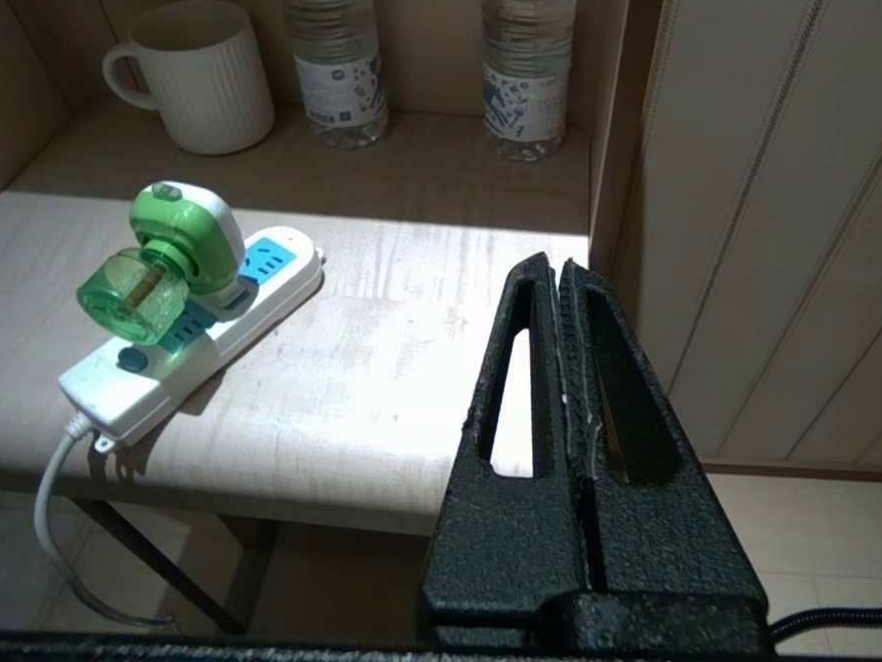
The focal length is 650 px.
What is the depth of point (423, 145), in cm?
58.4
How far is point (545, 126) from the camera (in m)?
0.55
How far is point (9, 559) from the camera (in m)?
1.13
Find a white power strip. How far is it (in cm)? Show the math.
Pixel: (128, 384)
Edge pixels: (88, 416), (315, 249)
Span in the image = √((315 - 88)² + (416 - 249)²) = 282 px
Physical span ≈ 16.8 cm
Depth = focal length · physical span / span in the image = 650 · 16.8 / 282 = 38.7 cm
